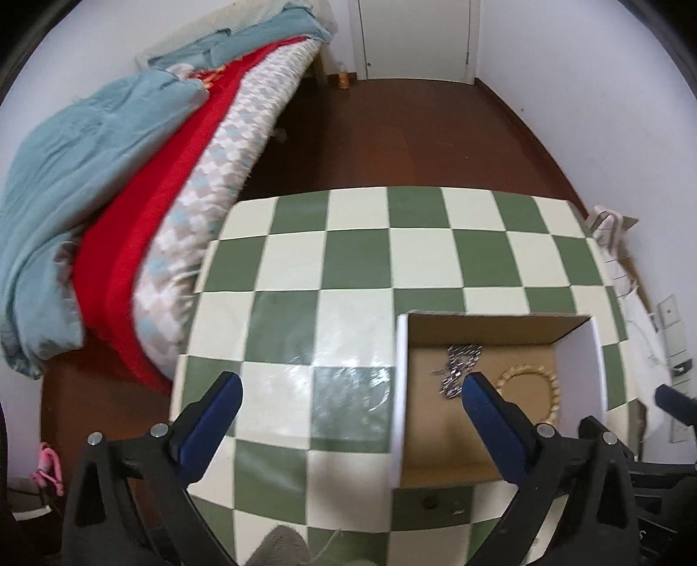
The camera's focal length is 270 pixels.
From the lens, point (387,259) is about 291 mm away.
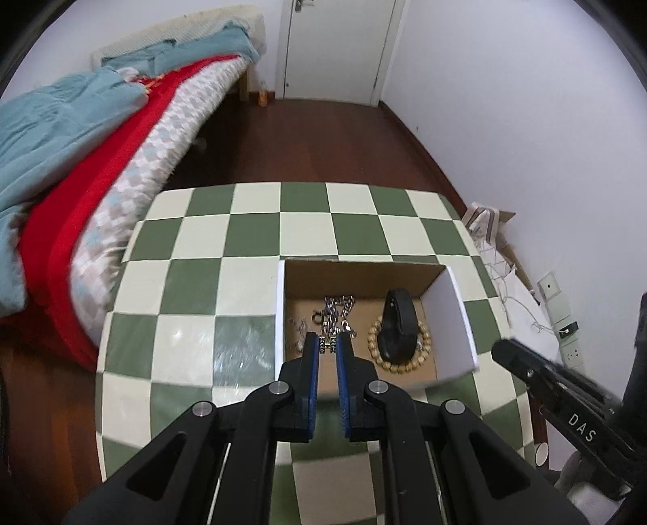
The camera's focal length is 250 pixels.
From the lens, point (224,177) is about 1077 mm away.
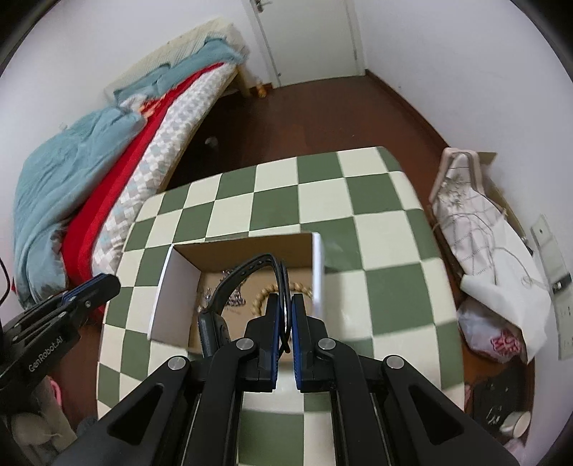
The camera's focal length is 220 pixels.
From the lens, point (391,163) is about 333 mm away.
